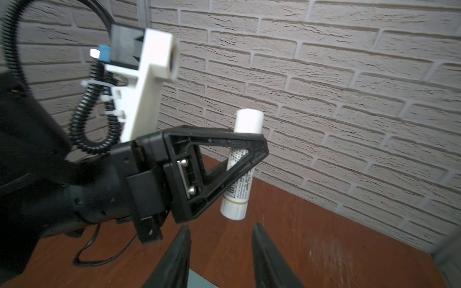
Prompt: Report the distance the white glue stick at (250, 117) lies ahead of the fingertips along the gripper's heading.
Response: 2.6 in

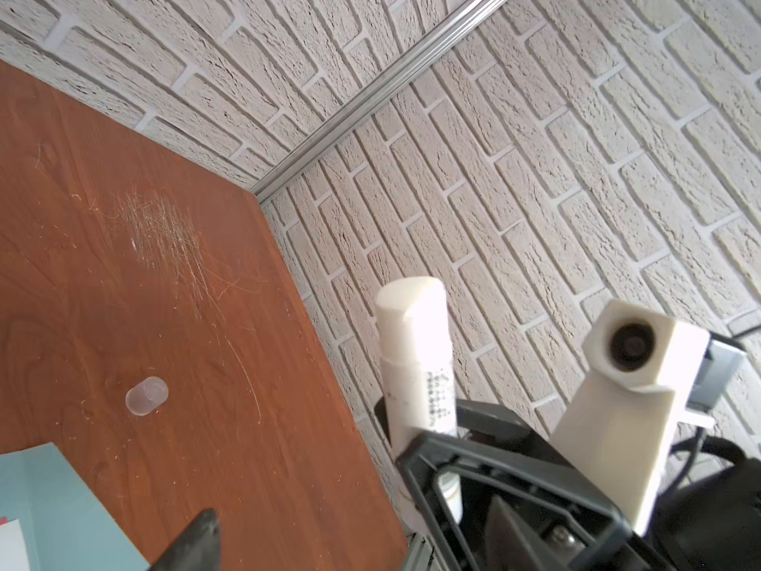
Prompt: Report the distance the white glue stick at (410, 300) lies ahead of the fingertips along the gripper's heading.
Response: 1.6 in

